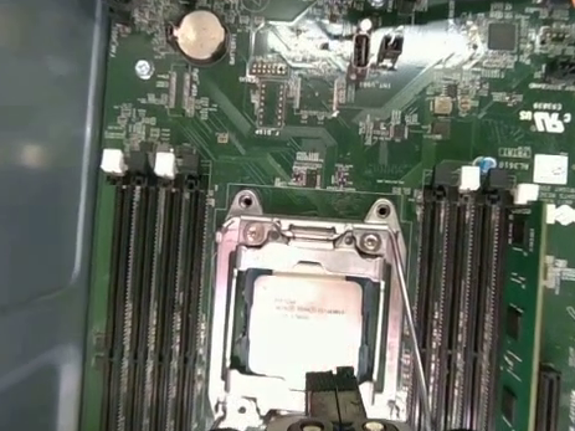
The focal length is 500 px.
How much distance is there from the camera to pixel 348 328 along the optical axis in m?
0.193

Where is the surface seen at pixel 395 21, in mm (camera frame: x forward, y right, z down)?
(197, 44, -80)

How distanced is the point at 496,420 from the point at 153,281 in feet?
0.484

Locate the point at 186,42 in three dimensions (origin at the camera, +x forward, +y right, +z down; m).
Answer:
(0.197, -0.041, -0.070)

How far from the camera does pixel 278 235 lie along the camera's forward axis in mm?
198

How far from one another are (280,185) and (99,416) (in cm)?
12.0

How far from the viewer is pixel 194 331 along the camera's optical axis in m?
0.205

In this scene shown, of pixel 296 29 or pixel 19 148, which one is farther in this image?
pixel 296 29

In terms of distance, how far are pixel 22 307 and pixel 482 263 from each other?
0.167m

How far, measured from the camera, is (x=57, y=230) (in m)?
0.184

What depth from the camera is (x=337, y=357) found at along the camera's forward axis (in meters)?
0.194

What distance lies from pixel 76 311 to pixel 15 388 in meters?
0.038

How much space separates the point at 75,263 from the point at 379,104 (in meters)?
0.138

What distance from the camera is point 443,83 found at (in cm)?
19.6

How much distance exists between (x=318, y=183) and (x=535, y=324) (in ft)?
0.309

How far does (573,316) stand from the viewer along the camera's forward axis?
19.5cm

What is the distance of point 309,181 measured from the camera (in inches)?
7.90

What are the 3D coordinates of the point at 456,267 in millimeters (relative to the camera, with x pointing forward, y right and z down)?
(194, 67, 21)

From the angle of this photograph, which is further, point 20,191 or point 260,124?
point 260,124

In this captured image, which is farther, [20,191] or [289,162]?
[289,162]

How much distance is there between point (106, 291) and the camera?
206mm
